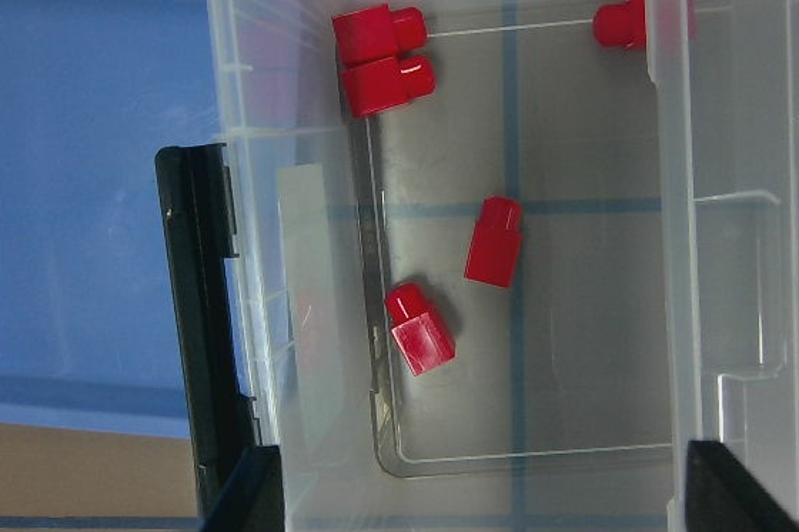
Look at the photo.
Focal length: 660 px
Question: Which vertical edge of the frame is the closest one to the tray @ [84, 188], left or right? Answer in JSON.
Answer: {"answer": "left"}

Question: Moving sideways at a steady speed, the tray @ [84, 188] would exit the picture quickest by heading which way, right or left? Answer in JSON.
Answer: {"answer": "left"}

